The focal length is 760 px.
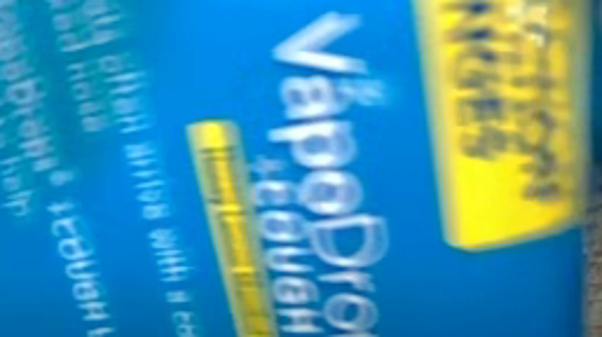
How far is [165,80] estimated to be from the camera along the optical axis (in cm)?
5.2

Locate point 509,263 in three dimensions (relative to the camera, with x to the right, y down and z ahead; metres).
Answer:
(0.016, 0.007, 0.060)

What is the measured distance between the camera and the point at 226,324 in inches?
2.37

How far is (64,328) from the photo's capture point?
0.06 m

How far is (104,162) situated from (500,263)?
31 mm

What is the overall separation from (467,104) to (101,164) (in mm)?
26

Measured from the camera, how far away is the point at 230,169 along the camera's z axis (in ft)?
0.18

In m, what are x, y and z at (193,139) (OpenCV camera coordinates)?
(-0.008, -0.002, 0.054)

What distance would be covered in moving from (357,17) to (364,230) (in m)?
0.02

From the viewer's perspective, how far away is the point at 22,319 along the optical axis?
0.06 meters

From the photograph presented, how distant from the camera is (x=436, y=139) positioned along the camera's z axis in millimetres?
55

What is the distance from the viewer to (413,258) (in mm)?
59

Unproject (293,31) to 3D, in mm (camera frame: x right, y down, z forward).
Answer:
(-1, -9, 51)

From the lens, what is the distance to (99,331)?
60 millimetres

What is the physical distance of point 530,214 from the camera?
0.06 m
